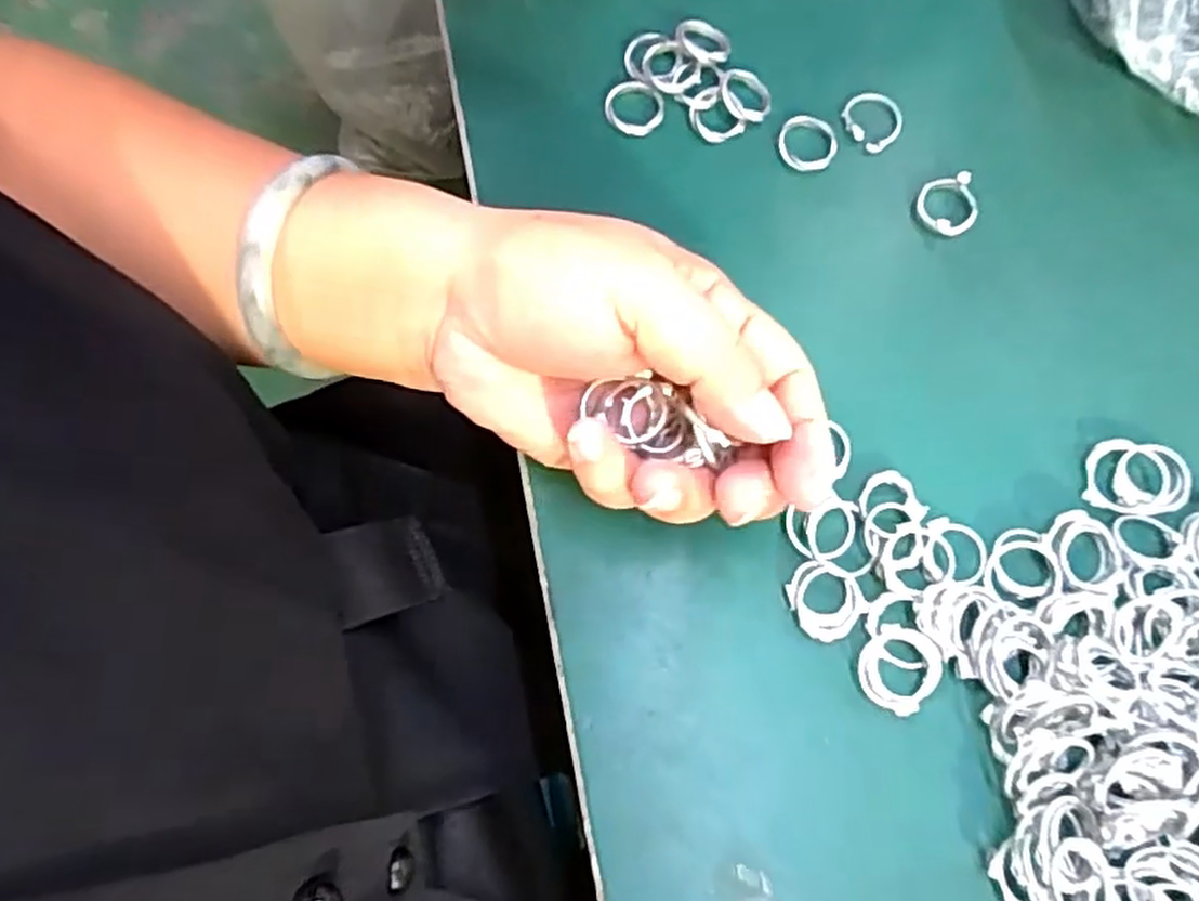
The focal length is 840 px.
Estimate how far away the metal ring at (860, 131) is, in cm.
30.2
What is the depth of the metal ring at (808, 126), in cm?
30.0
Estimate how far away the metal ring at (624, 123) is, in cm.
30.2
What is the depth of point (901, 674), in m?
0.246
